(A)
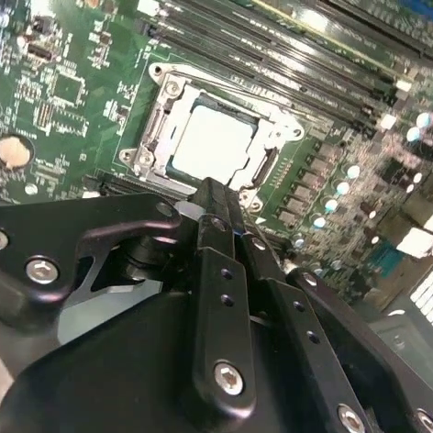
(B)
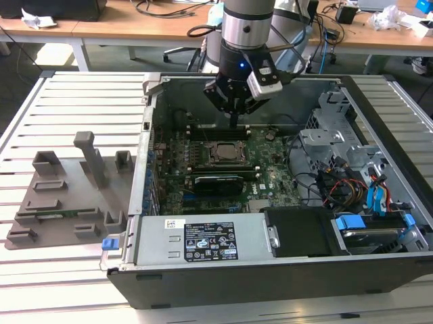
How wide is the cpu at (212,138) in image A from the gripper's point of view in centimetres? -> 4.4
